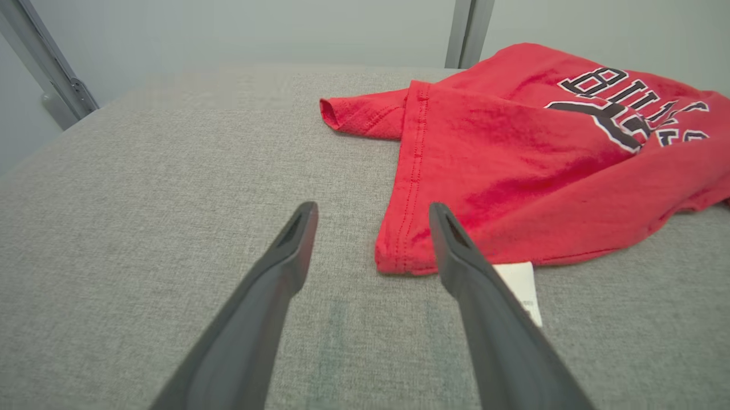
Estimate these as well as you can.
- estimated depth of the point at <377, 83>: 12.6in
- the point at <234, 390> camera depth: 2.1in
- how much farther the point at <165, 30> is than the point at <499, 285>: 21.3in
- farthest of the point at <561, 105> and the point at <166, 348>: The point at <561, 105>
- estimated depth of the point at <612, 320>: 5.3in
